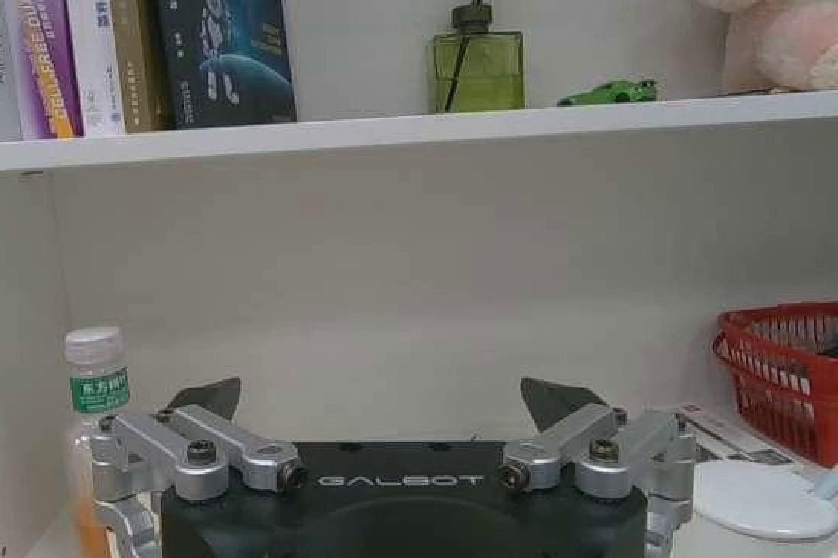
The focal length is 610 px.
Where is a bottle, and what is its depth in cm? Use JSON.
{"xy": [476, 63], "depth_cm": 60.0}
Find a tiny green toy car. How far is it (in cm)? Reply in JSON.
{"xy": [618, 90], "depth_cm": 45.5}
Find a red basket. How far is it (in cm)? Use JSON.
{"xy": [785, 384], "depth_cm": 57.8}
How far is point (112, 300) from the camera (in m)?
0.649
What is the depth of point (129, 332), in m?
0.654
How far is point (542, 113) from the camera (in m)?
0.373
